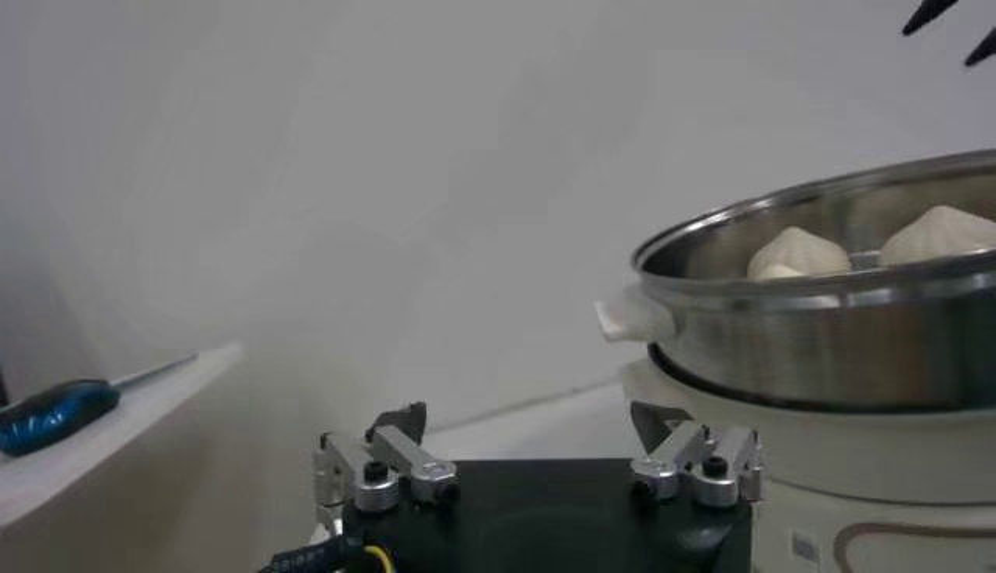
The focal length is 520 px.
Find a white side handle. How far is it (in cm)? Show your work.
Location: (634, 316)
Edge pixels: (601, 326), (664, 307)
Span in the image = √((664 - 601)² + (326 - 307)²) = 66 px
True span ≈ 4.4 cm
Distance from the camera = focal length × true span / span in the image = 520 × 4.4 / 66 = 34.7 cm
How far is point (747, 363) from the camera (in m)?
0.291
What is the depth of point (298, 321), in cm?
70.8
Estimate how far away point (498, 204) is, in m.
0.667
